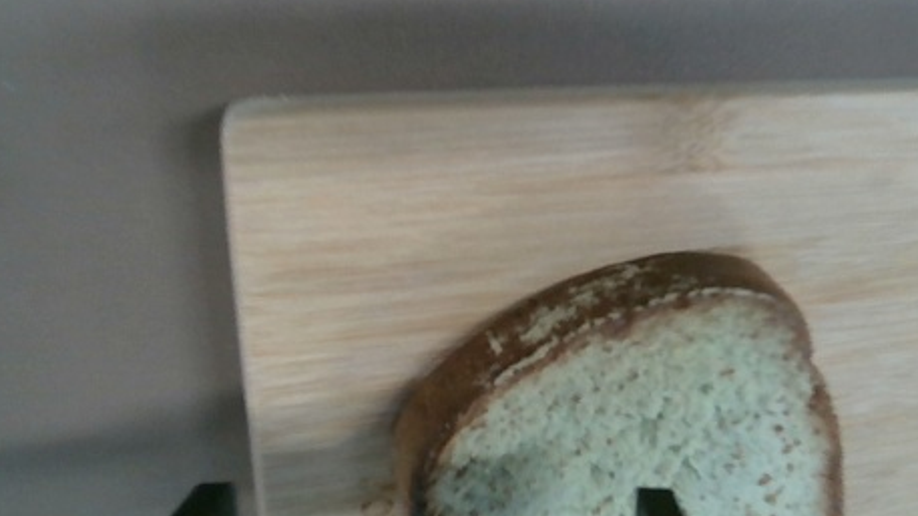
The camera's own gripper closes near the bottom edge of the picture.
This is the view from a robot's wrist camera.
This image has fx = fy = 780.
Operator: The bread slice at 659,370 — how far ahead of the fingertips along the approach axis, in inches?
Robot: 0.4
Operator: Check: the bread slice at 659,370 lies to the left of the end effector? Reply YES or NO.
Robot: NO
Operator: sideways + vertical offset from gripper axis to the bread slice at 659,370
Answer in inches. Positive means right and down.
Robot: [1.9, -1.1]
